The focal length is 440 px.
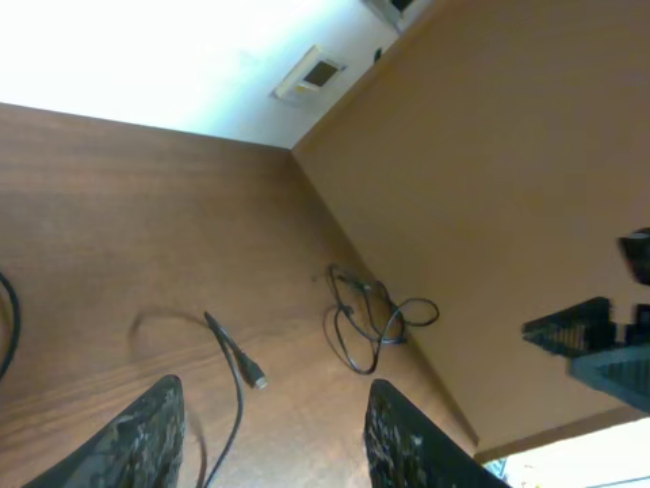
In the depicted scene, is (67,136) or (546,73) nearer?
(67,136)

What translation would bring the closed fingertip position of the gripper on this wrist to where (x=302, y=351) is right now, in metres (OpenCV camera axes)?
(-0.027, 0.136, 0.599)

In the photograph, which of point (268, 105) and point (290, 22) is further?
point (268, 105)

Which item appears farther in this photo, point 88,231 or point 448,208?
point 448,208

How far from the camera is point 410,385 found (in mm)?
884

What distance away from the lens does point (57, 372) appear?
39.8 centimetres

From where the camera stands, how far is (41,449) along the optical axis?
0.353m

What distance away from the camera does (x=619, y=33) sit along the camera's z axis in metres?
0.788

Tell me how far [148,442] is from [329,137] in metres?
1.066

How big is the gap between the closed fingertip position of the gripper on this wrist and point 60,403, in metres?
0.391

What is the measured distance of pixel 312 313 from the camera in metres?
0.774

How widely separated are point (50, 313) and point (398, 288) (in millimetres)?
749

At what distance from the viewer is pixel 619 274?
0.818 meters

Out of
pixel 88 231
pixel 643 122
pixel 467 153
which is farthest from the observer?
pixel 467 153

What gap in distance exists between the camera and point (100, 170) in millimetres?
593

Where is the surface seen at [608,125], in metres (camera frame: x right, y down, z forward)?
(0.489, -0.206, 0.806)

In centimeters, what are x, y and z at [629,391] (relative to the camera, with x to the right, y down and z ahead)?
(20.1, 9.8, 30.9)

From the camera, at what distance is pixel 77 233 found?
50.5cm

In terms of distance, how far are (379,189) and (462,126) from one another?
0.716 ft

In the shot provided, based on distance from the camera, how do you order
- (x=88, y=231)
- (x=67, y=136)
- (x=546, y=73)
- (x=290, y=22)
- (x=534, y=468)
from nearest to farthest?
(x=88, y=231) → (x=67, y=136) → (x=290, y=22) → (x=546, y=73) → (x=534, y=468)

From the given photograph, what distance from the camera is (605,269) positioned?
0.827m

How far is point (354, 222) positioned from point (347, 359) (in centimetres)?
39.4

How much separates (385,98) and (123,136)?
589 mm

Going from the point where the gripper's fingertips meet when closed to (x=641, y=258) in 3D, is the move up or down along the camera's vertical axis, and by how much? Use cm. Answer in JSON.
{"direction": "up", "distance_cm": 2.3}

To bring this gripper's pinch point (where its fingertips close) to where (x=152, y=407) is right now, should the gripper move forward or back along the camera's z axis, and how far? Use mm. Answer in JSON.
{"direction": "back", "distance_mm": 20}

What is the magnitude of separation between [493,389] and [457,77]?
2.120 feet

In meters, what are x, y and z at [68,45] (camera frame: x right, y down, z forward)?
(-0.321, -0.249, 0.519)
